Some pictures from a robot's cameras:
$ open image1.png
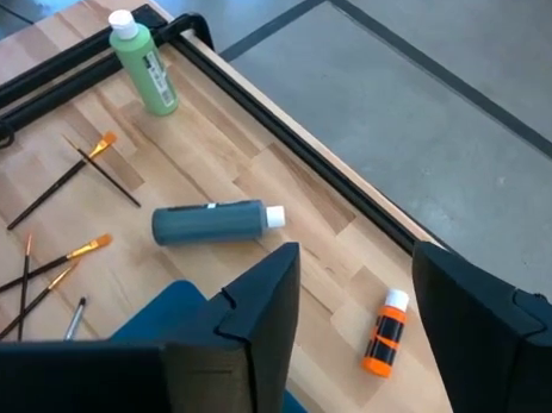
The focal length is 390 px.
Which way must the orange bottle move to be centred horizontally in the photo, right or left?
left

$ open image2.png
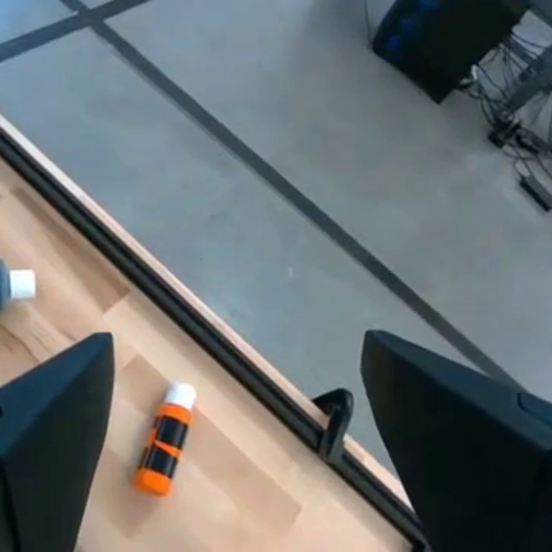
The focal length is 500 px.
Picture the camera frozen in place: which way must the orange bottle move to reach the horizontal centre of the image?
right

